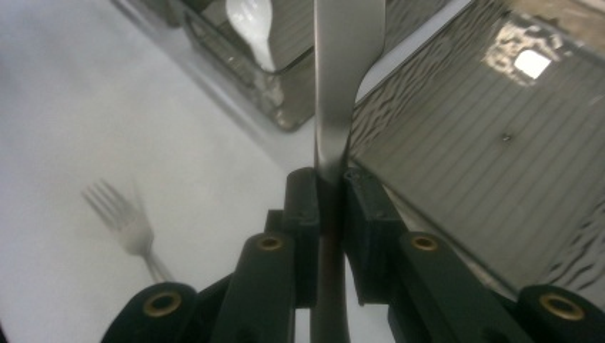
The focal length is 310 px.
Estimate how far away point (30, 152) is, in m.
0.275
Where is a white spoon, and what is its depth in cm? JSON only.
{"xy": [244, 22], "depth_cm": 29.3}
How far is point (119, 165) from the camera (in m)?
0.264
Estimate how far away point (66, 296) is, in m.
0.226
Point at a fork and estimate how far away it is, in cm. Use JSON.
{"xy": [123, 216], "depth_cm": 24.6}
